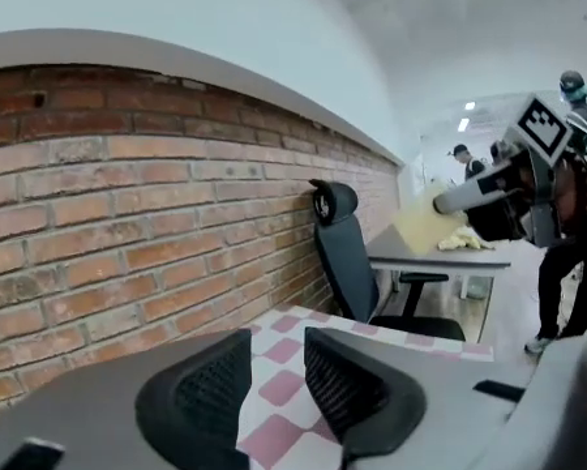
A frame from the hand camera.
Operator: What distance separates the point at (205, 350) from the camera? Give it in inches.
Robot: 3.2in, roughly.
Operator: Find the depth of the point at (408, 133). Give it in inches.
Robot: Somewhere near 95.4in.
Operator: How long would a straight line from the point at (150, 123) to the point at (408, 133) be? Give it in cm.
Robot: 307.8cm
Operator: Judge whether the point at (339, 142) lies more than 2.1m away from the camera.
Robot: No.
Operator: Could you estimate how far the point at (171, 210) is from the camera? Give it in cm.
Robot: 40.9cm, roughly.
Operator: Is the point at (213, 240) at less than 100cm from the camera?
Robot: Yes.
